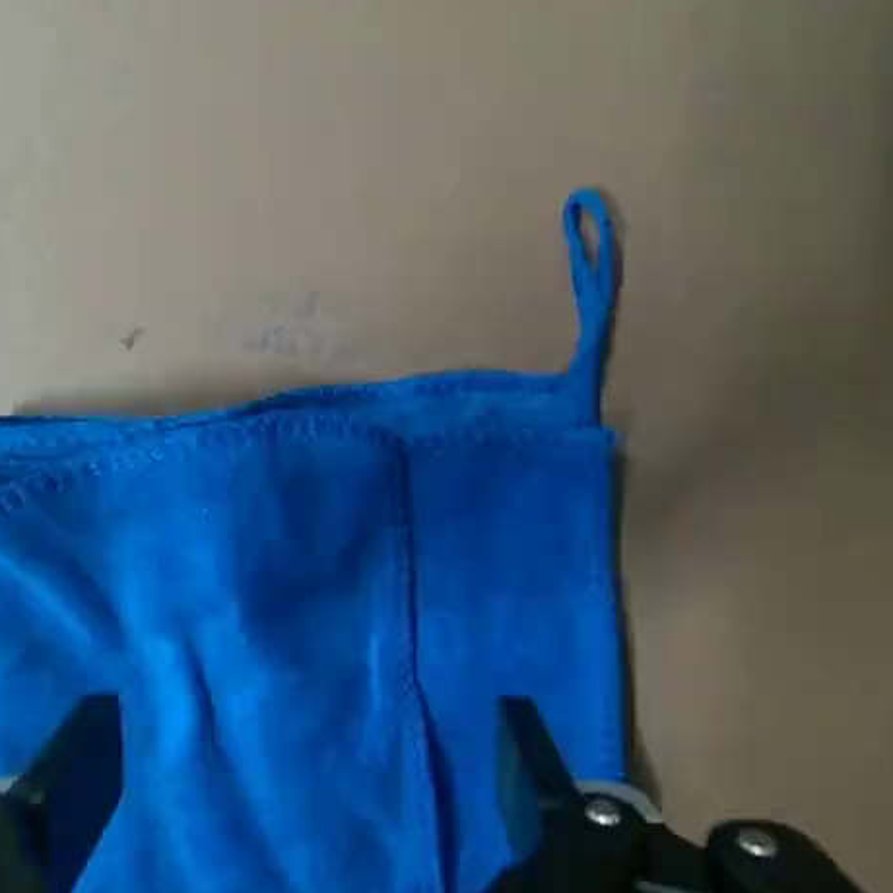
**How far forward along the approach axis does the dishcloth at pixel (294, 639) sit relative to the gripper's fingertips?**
3 centimeters

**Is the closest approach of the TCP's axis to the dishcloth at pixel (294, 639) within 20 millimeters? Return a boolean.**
True

